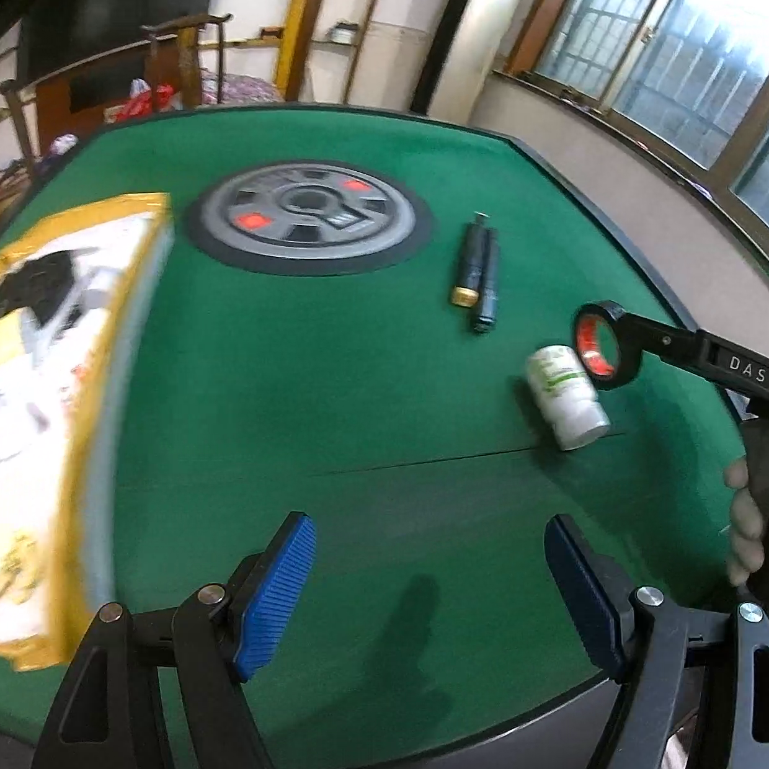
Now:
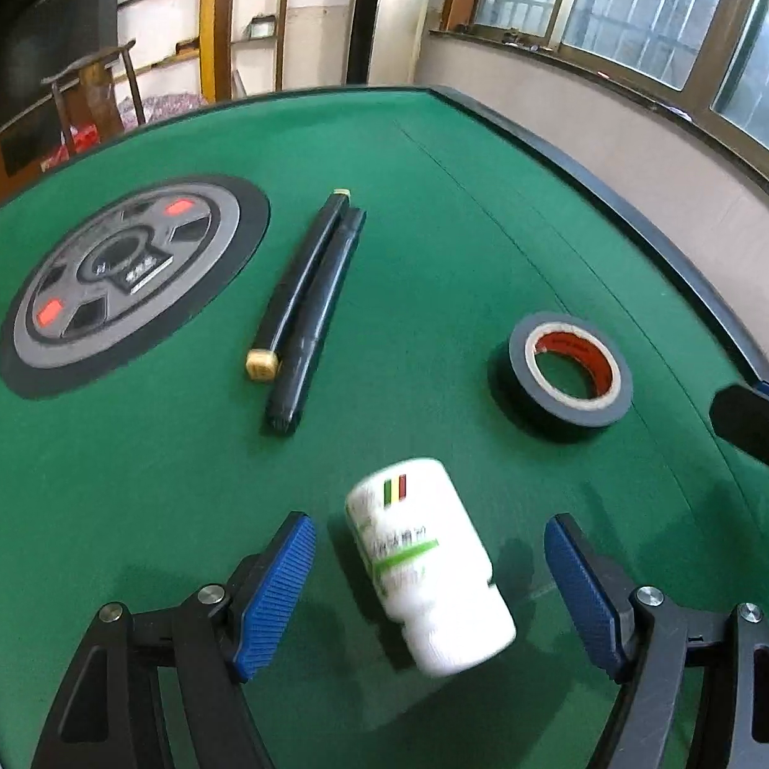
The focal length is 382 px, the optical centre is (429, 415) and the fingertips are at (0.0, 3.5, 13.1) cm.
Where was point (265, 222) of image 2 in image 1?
[432, 220]
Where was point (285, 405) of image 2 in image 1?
[483, 315]
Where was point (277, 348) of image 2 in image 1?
[476, 290]
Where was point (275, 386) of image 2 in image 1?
[472, 309]
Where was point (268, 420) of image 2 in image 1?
[472, 322]
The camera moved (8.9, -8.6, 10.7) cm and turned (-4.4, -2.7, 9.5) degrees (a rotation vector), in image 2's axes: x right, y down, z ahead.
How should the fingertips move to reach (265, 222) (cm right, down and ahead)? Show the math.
Match in image 1: (432, 220)
Lens distortion: too large to triangulate
Depth by eye ≈ 20.6 cm
Right of the camera ≈ -10.5 cm
Down from the camera ≈ -12.3 cm
From the fingertips = (right, down, depth) − fingertips = (-10.5, -12.3, 20.6) − (0.0, 3.5, 13.1) = (-10.5, -15.8, 7.5) cm
Would closing now pinch that exact spot? no
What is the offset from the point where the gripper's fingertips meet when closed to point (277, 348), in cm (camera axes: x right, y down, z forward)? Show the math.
Match in image 1: (476, 290)
Lens distortion: small
With the camera's turn undone = (476, 290) rotated by (4.4, 2.7, -9.5) degrees = (471, 248)
Parallax in x = 471 − 277 = 194 px
Pixels from centre = 471 − 429 = 42 px
Depth = (focal length × move right − pixels from centre × move ahead) ÷ parallax = (382 × 8.9 − 42 × 10.7) ÷ 194 = (3399.8 − 449.4) ÷ 194 = 2950.4 ÷ 194 = 15.2 cm
Right of the camera ≈ -6.5 cm
Down from the camera ≈ -2.8 cm
From the fingertips = (right, down, depth) − fingertips = (-6.5, -2.8, 15.2) − (0.0, 3.5, 13.1) = (-6.5, -6.3, 2.1) cm
Would closing now pinch that exact spot? no
